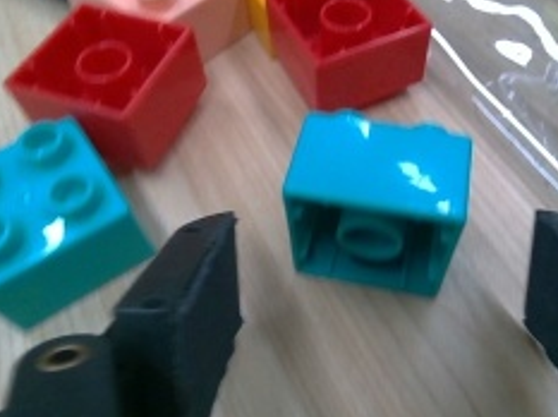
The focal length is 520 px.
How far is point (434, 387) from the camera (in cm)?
10.3
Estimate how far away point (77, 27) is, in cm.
12.7
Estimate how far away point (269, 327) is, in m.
0.109
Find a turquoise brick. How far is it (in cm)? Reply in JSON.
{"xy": [377, 212], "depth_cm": 9.4}
